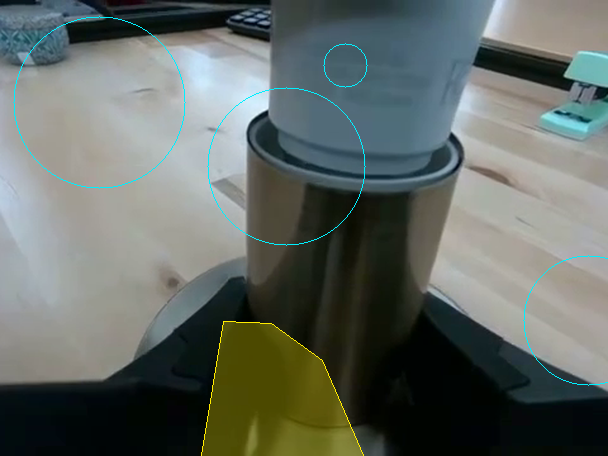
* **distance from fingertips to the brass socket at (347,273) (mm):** 43
